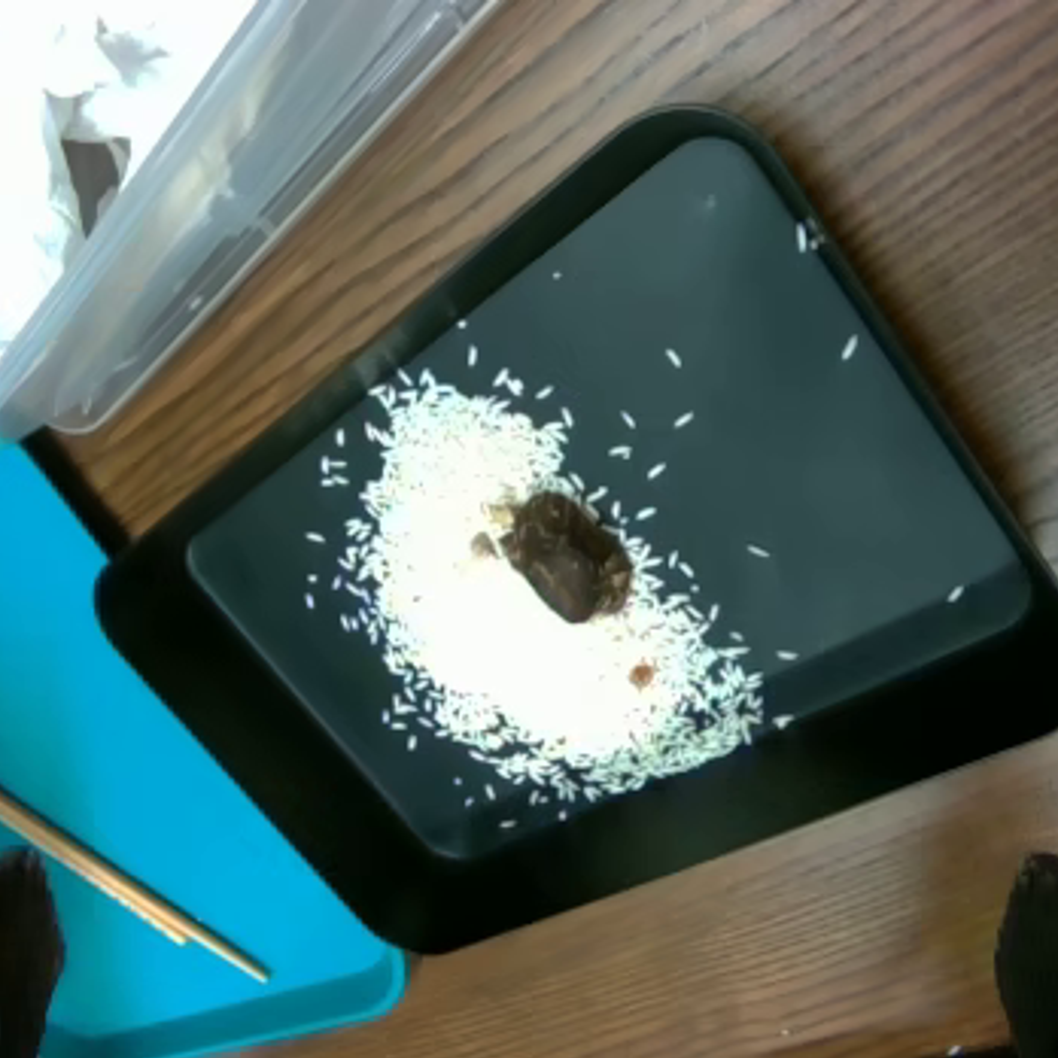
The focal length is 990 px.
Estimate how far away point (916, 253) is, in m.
0.25
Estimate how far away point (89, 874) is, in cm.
46.9
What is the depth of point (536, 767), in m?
0.36
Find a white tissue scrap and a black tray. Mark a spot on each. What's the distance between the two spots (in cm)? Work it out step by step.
White tissue scrap: at (41, 74), depth ≈ 26.1 cm
Black tray: at (664, 256), depth ≈ 26.8 cm
Difference in the image plane ≈ 17.3 cm
Depth difference = 26.8 − 26.1 = 0.7 cm
Total distance = √(difference in the image plane² + depth difference²) = √(17.3² + 0.7²) = 17.3 cm
